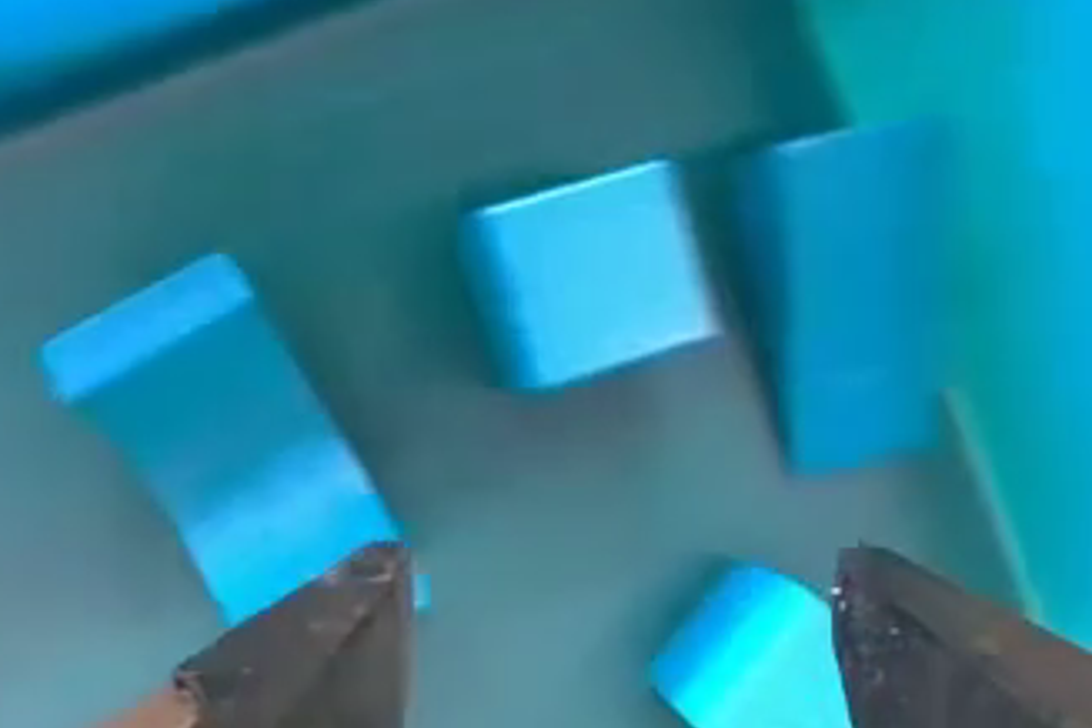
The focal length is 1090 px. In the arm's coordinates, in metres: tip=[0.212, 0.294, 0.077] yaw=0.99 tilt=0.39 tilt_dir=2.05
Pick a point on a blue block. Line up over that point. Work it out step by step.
Blue block: pixel (579, 252)
Spot straight below the gripper: (507, 511)
Offset right in the image ≈ 0.007 m
Offset up in the image ≈ 0.043 m
Image right, in the arm's axes = (cos(yaw), sin(yaw)) = (cos(0.99), sin(0.99)) = (0.549, 0.836)
Image up, in the arm's axes = (-sin(yaw), cos(yaw)) = (-0.836, 0.549)
Move = offset right × image right + offset up × image up = 0.007 × (0.549, 0.836) + 0.043 × (-0.836, 0.549) = (-0.032, 0.029) m
Goal = tip + move = (0.212, 0.294) + (-0.032, 0.029) = (0.180, 0.323) m
Length of the move = √((-0.032)² + 0.029²) = 0.043 m
Lined up to begin with (within 0.02 m)? 0.043 ≥ 0.02, so no
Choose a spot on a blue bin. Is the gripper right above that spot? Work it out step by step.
Blue bin: pixel (342, 18)
Spot straight below the gripper: (507, 511)
Offset right in the image ≈ -0.028 m
Offset up in the image ≈ 0.087 m
Image right, in the arm's axes = (cos(yaw), sin(yaw)) = (cos(0.99), sin(0.99)) = (0.549, 0.836)
Image up, in the arm's axes = (-sin(yaw), cos(yaw)) = (-0.836, 0.549)
Move = offset right × image right + offset up × image up = -0.028 × (0.549, 0.836) + 0.087 × (-0.836, 0.549) = (-0.088, 0.024) m
Goal = tip + move = (0.212, 0.294) + (-0.088, 0.024) = (0.124, 0.318) m
Length of the move = √((-0.088)² + 0.024²) = 0.091 m
Lined up (within 0.02 m)? 0.091 ≥ 0.02, so no
